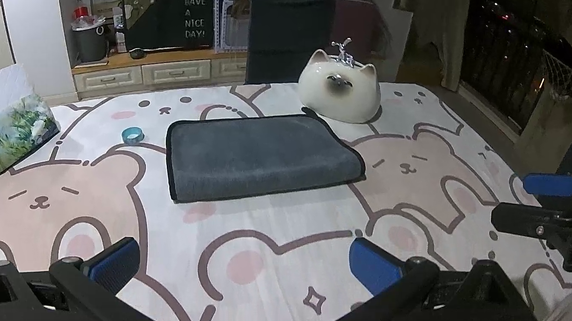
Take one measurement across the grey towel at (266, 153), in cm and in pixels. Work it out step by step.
True size ≈ 30.2 cm
Edges: (166, 161), (349, 147)
Apparent size = √((349 − 166)² + (161 − 147)²) = 184 px
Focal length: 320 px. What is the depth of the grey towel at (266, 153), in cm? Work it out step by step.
Depth = focal length × true size / apparent size = 320 × 30.2 / 184 = 52.5 cm
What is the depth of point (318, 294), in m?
0.348
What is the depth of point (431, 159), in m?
0.554
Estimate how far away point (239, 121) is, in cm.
59.1
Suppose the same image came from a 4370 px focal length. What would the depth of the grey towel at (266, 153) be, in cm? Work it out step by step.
Depth = focal length × true size / apparent size = 4370 × 30.2 / 184 = 717.2 cm
